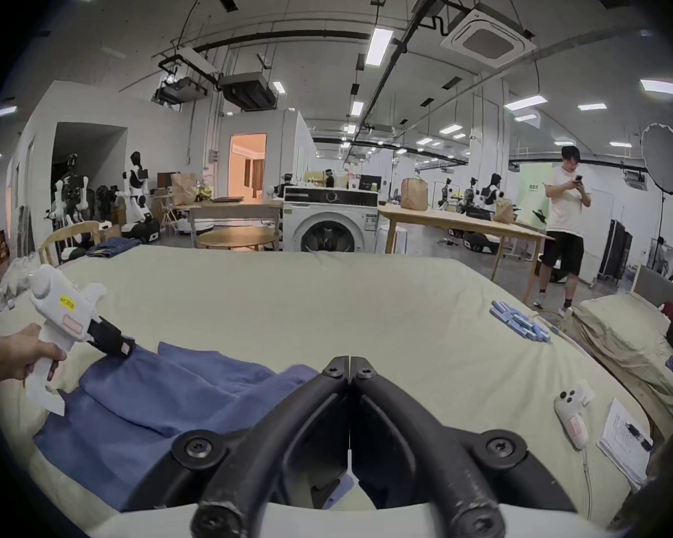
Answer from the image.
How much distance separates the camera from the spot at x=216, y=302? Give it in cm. From where the picture was taken, the spot at x=216, y=302 is about 49 cm away.
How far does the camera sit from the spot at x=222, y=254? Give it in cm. Measured from the camera, the spot at x=222, y=254 is 86 cm away.
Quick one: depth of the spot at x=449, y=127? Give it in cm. The spot at x=449, y=127 has a depth from the camera of 556 cm.
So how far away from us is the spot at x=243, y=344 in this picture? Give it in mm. In this image, the depth of the spot at x=243, y=344 is roughly 365 mm.
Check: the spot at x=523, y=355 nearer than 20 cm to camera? Nope.
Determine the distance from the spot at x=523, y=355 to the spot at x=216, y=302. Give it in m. The distance separating the spot at x=523, y=355 and the spot at x=216, y=302 is roughly 0.73 m.
